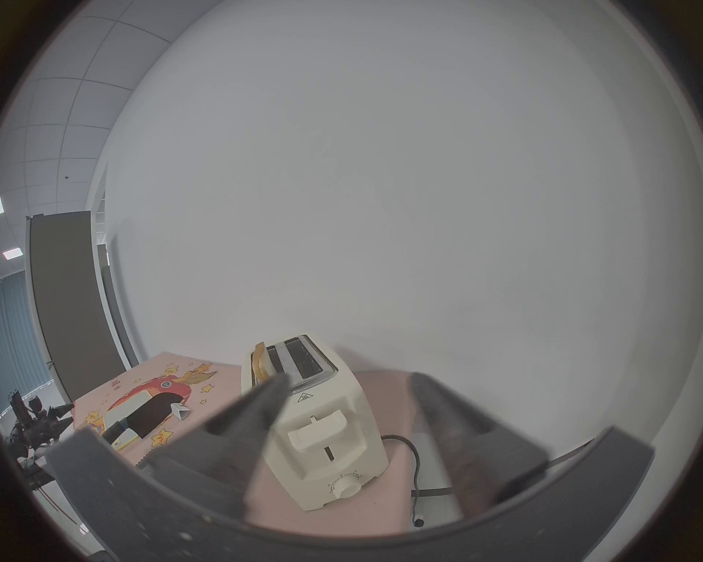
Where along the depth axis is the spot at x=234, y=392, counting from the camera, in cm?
40.5 cm
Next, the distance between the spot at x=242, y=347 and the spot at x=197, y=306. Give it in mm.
226 mm
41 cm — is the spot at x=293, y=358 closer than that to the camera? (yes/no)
yes
